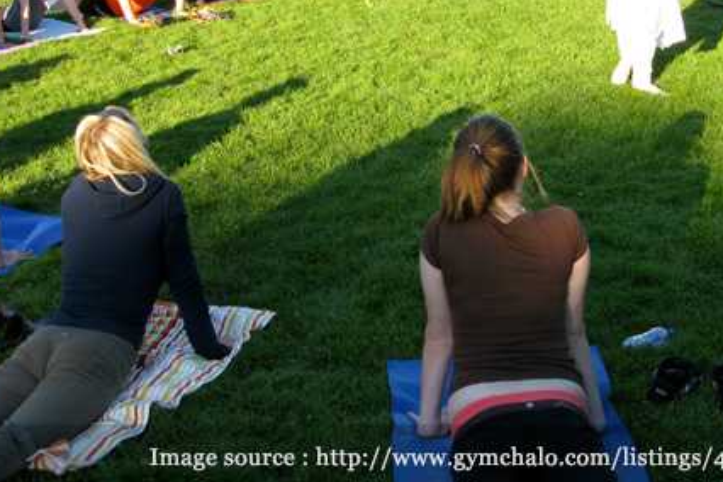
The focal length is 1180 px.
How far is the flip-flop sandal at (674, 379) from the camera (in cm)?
444.9
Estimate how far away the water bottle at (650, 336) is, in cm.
488.3
